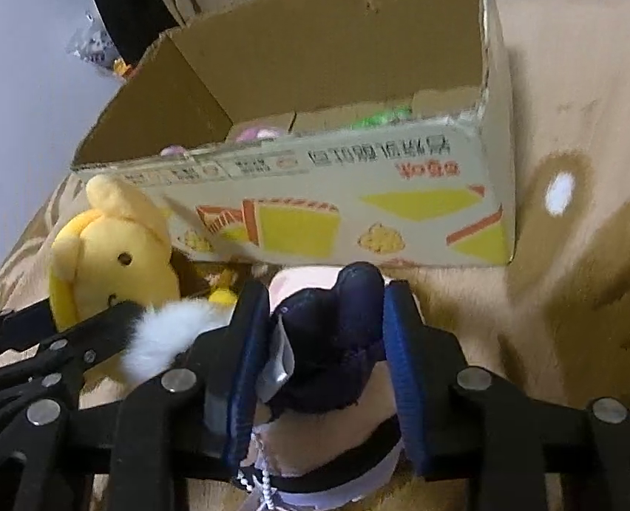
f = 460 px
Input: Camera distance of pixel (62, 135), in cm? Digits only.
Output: 118
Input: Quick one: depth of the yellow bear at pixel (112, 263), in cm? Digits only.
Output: 20
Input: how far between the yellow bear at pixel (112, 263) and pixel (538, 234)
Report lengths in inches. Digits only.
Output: 9
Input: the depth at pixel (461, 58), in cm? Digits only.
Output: 27
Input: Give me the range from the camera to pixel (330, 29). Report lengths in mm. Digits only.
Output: 283
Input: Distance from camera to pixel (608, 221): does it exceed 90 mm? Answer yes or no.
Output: Yes
